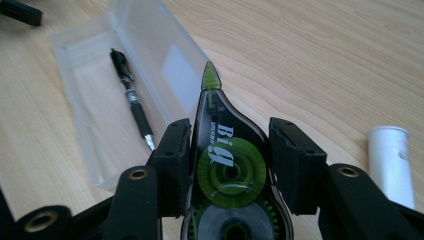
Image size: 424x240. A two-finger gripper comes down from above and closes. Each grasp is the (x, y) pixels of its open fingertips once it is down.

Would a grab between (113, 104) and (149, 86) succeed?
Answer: Yes

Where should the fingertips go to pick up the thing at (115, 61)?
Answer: [[117, 100], [147, 89]]

